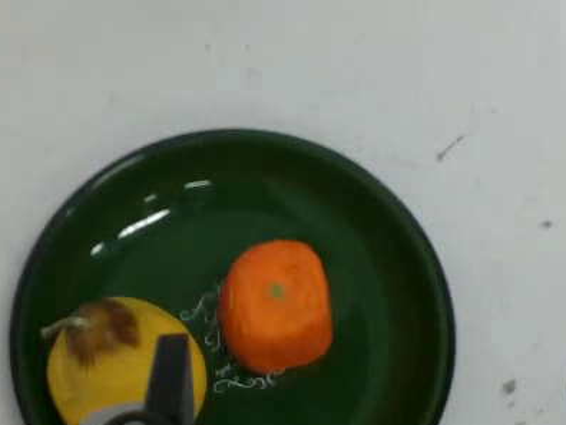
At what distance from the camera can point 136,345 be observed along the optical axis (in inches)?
14.57

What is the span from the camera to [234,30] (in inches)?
20.74

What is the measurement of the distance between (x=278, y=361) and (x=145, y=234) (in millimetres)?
101

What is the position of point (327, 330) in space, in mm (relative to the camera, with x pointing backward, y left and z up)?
(-407, -21, -56)

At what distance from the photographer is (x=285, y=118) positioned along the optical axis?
50.0 centimetres

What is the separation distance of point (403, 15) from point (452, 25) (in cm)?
2.9

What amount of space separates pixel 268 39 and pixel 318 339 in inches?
8.00

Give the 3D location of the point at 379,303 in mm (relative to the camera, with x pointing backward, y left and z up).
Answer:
(-441, -49, -46)

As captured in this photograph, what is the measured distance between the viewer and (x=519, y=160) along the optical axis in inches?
19.38

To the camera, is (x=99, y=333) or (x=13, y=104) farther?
(x=13, y=104)

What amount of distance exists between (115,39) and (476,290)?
256 mm

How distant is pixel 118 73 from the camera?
51.2 centimetres

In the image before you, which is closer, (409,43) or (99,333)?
(99,333)

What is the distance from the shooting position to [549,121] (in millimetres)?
504

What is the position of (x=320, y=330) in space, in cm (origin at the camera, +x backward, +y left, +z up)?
(-40.3, -1.7, -5.5)

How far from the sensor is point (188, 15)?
0.53 meters

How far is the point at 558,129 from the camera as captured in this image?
0.50 m

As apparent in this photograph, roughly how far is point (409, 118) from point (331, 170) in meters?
0.07

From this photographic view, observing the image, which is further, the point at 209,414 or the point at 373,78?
the point at 373,78

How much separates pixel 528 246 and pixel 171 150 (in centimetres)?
19.6

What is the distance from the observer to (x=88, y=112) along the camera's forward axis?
1.641ft
